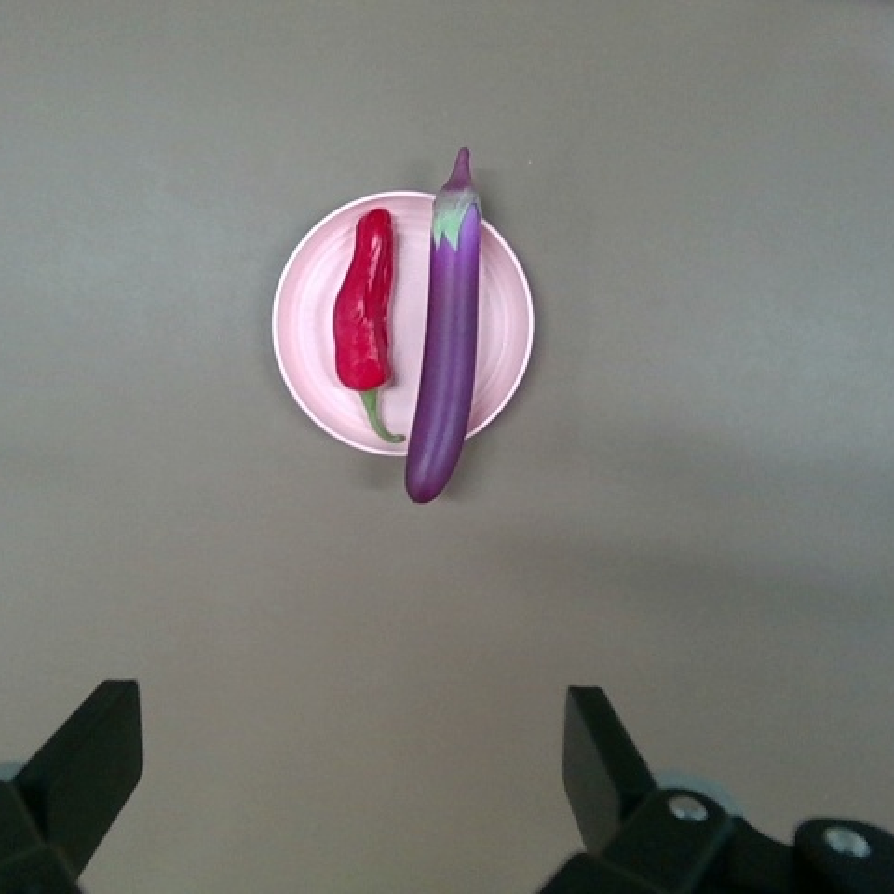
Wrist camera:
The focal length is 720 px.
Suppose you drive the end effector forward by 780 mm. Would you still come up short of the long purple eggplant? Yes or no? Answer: no
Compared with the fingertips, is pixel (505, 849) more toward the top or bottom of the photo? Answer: bottom
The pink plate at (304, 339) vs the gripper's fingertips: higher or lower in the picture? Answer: higher
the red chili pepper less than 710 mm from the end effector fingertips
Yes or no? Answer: yes
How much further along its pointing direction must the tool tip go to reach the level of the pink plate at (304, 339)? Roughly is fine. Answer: 413 mm
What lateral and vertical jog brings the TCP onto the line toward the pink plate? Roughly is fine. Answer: left: 64 mm, up: 117 mm
